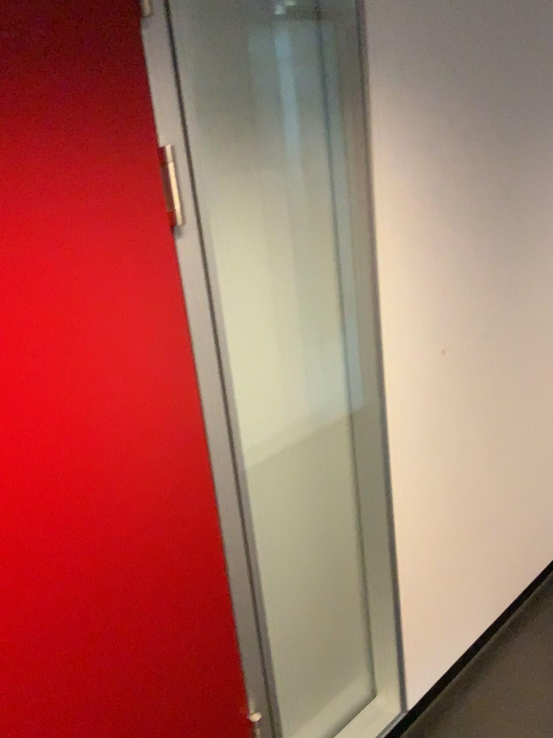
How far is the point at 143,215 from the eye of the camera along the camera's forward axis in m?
1.09

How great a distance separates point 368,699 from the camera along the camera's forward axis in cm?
189

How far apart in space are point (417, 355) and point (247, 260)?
535 millimetres

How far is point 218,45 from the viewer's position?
4.01 ft

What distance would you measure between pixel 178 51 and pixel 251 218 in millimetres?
368

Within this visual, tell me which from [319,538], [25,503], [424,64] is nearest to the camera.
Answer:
[25,503]

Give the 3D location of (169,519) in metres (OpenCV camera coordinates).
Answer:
(-0.19, 0.26, 1.22)

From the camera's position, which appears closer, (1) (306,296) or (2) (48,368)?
(2) (48,368)

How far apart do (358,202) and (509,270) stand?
2.15ft

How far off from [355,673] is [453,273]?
1094mm

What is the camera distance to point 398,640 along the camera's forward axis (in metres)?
1.86

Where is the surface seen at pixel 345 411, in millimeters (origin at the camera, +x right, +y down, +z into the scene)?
(168, 103, 1678)

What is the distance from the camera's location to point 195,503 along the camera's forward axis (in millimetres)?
1259

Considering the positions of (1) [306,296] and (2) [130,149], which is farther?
(1) [306,296]

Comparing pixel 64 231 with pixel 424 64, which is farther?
pixel 424 64

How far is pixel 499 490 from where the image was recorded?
2.12 meters

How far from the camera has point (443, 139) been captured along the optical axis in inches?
63.8

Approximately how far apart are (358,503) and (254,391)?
1.56 ft

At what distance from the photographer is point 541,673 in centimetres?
207

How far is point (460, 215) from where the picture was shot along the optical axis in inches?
67.9

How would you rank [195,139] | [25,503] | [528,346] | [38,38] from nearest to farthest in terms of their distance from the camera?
[38,38] → [25,503] → [195,139] → [528,346]

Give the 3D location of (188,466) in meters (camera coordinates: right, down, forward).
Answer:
(-0.16, 0.17, 1.24)

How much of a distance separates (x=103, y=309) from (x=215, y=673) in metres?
0.76
